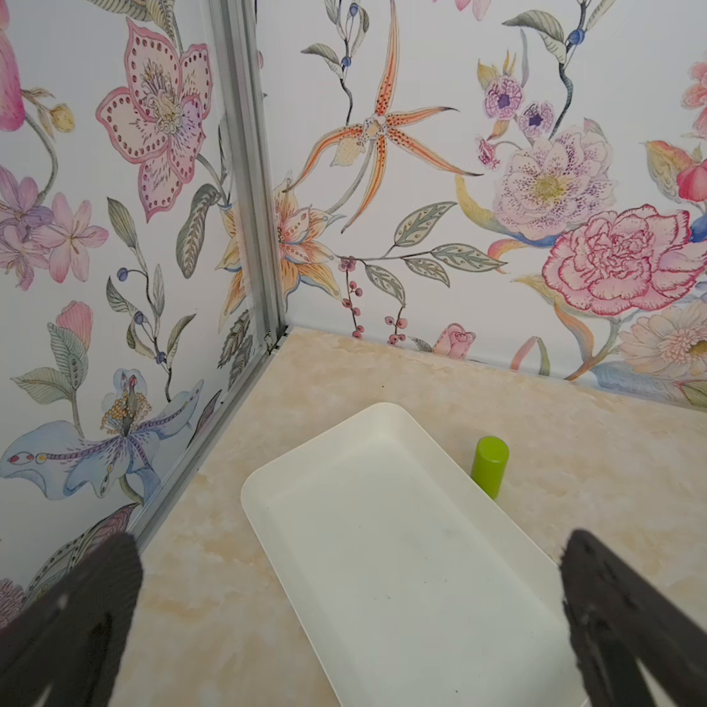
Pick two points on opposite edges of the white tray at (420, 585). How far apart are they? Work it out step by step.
Real size: about 19.1 cm
Edge pixels: (309, 639), (522, 533)
Apparent size = sqrt((522 - 309)^2 + (639 - 533)^2) = 238 px
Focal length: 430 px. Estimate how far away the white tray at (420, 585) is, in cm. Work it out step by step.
Distance from the camera = focal length * real size / apparent size = 430 * 19.1 / 238 = 34.5 cm
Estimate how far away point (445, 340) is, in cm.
61.7
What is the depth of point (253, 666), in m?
0.323
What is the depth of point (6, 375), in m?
0.309
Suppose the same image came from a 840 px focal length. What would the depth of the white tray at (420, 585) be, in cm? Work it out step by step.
Distance from the camera = focal length * real size / apparent size = 840 * 19.1 / 238 = 67.4 cm
